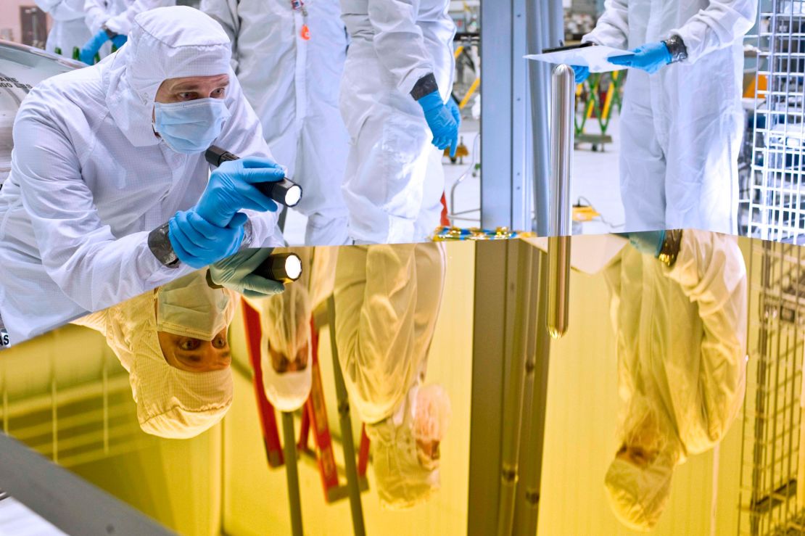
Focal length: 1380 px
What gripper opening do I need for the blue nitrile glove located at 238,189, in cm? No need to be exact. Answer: Close to 9 cm.
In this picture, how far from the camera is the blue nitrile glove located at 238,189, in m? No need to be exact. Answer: Roughly 2.35 m from the viewpoint.
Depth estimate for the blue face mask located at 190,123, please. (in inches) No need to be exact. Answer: I'd estimate 100 in.
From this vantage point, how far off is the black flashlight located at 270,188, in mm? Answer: Around 2390 mm.
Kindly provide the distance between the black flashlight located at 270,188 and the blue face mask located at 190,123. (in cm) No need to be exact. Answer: I'd say 26 cm.
